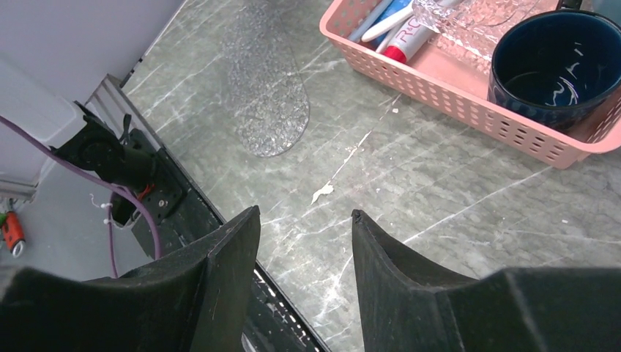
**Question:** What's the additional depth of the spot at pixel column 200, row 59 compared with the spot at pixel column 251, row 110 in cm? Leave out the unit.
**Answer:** 8.6

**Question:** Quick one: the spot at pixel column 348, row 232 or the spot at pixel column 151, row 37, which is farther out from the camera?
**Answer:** spot at pixel column 151, row 37

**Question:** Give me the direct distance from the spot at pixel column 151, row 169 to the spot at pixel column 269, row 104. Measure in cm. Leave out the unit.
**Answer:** 22.2

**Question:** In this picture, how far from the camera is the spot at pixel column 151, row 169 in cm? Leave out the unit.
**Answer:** 51.1

